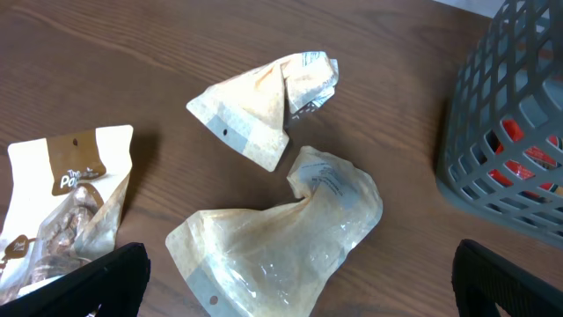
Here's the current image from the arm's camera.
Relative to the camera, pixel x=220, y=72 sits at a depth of 40.6 centimetres.
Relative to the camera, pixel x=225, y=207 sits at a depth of 32.0 centimetres.
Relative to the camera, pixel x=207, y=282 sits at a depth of 26.0 centimetres.
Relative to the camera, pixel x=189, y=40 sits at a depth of 43.0 centimetres.
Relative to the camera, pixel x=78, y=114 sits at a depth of 35.8 centimetres.
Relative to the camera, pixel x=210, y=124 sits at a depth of 36.0 centimetres.
